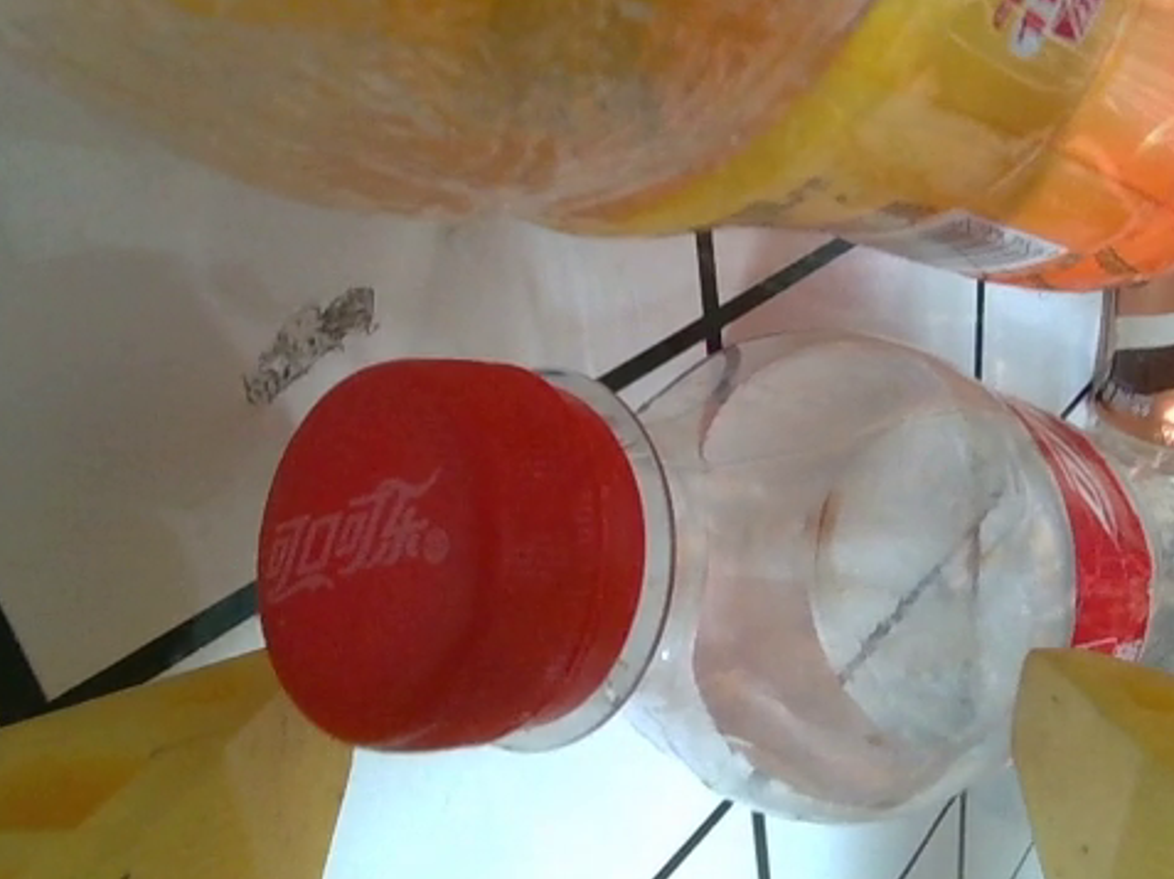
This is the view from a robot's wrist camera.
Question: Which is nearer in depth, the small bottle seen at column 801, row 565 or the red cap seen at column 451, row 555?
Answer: the red cap

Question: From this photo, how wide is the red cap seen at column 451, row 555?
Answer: roughly 1.1 in

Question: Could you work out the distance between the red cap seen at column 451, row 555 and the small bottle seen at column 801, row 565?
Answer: roughly 1.8 in

